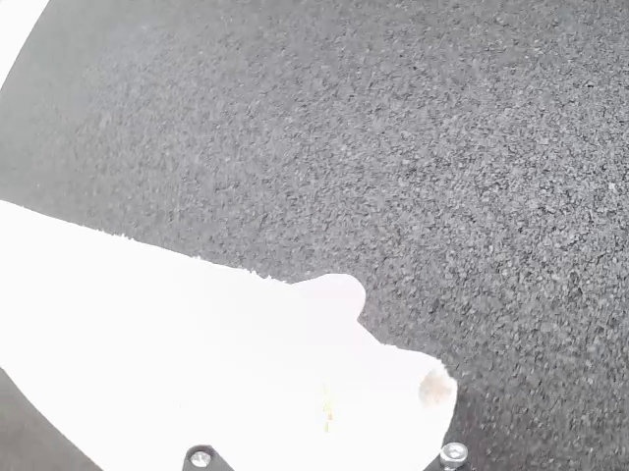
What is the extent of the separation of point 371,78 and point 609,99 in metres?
0.12

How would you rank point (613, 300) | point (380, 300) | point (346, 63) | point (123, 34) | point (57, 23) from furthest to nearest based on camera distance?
point (57, 23) → point (123, 34) → point (346, 63) → point (380, 300) → point (613, 300)

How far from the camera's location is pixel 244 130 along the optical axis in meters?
0.29

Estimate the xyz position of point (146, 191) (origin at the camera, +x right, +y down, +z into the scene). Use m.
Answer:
(-0.110, -0.034, 0.326)

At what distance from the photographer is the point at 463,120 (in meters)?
0.23

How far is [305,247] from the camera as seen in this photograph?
0.25 metres

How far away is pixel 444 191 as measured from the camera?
0.22m

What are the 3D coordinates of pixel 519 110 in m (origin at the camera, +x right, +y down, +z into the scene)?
(0.084, -0.058, 0.212)

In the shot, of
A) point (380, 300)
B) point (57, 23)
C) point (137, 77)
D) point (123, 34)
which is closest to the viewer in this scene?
point (380, 300)

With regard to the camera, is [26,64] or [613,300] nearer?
[613,300]

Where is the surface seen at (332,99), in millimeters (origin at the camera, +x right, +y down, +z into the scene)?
(6, -74, 268)

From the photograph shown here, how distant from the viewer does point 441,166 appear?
224 mm

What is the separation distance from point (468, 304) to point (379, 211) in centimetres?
5.8

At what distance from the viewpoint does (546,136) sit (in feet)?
0.66

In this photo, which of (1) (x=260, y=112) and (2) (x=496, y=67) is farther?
(1) (x=260, y=112)

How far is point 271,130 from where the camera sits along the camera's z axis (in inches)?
11.15

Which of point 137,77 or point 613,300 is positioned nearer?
point 613,300

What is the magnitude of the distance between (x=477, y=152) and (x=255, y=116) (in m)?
0.13

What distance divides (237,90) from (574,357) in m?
0.24

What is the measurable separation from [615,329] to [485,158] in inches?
3.56

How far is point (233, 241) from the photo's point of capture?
27.2 centimetres

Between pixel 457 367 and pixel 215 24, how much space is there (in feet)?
0.94

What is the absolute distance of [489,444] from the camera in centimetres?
17.7
